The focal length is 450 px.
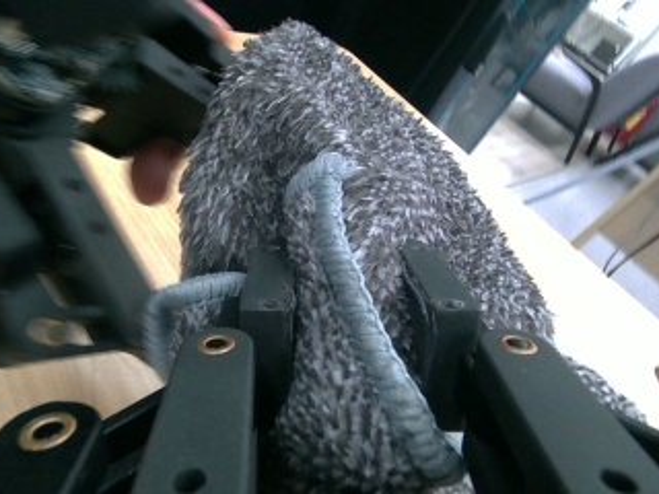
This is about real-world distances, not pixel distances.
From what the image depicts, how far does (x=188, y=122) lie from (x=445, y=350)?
9.8cm

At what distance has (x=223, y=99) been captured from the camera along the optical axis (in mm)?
107

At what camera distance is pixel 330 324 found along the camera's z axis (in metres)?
0.08

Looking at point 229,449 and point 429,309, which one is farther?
point 429,309

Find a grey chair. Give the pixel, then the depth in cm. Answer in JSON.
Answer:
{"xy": [629, 93], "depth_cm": 291.9}

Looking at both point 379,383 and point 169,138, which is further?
point 169,138

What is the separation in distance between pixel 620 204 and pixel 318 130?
161.9cm

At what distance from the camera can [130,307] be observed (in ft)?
0.31

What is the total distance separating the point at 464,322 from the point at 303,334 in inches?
1.07

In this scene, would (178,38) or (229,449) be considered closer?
(229,449)

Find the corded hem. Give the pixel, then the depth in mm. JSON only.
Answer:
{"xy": [363, 340], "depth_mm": 75}

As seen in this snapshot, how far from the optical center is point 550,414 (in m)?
0.06

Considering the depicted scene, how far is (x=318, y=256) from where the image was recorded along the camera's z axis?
0.09 metres

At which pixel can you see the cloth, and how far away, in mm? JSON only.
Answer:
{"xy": [332, 132], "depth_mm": 108}

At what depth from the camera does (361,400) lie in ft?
0.24

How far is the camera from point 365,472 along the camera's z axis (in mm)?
69

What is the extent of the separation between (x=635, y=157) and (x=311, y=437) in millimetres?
1825

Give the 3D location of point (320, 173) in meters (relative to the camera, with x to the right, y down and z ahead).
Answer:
(-0.002, -0.015, 0.095)

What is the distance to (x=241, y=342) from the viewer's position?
0.224 feet

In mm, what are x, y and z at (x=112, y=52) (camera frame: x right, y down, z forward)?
(-52, -47, 104)
